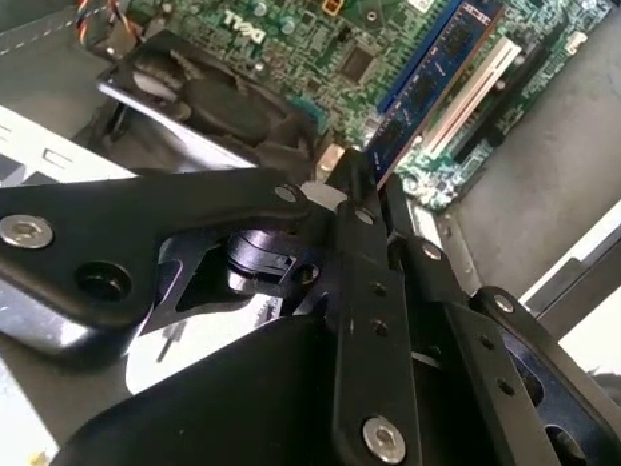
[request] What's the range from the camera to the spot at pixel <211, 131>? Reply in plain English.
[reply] About 21.4 centimetres from the camera.
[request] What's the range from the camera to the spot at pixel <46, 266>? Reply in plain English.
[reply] About 7.0 centimetres from the camera.
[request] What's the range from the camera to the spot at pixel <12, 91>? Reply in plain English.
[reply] About 21.0 centimetres from the camera.
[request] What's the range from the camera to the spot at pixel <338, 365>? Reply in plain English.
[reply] About 7.2 centimetres from the camera.
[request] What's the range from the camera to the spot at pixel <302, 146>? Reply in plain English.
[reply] About 25.1 centimetres from the camera.
